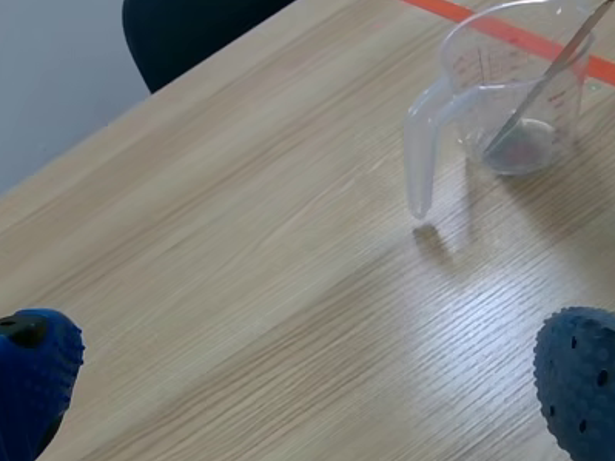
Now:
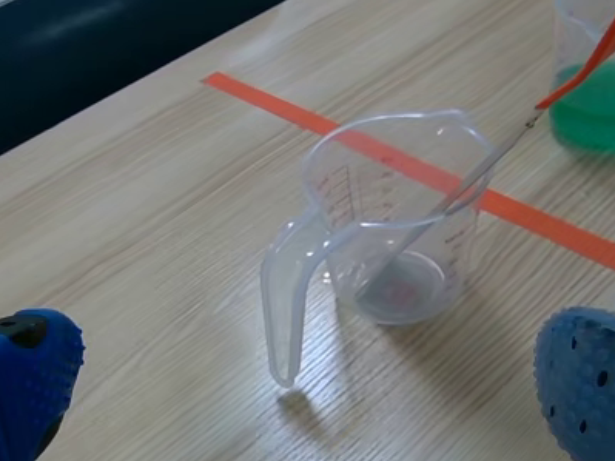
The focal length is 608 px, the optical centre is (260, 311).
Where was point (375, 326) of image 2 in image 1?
[495, 176]
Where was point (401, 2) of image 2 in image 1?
out of view
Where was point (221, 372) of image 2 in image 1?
[372, 212]
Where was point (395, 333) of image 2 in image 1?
[511, 181]
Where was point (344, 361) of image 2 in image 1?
[467, 203]
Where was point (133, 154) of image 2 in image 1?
[308, 54]
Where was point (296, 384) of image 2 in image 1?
[428, 218]
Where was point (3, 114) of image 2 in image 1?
[202, 27]
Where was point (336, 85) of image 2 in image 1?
out of view
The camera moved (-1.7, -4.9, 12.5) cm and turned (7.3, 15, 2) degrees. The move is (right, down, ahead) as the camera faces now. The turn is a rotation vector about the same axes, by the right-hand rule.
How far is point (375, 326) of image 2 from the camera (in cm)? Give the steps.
In image 1: (495, 176)
Lens distortion: small
Corrected for the turn = (495, 176) rotated by (-7.3, -15, -2) degrees = (319, 257)
Shift in y = 257 - 326 = -69 px
Pixels from centre = 257 - 311 = -54 px
Depth = (focal length * move down - pixels from centre * move ahead) / shift = (608 * (-4.9) - (-54) * 12.5) / (-69) = (-2979.2 - (-675)) / (-69) = -2304.2 / (-69) = 33.4 cm
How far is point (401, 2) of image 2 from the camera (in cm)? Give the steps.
In image 1: out of view, so can't triangulate
Depth ~ 61.0 cm
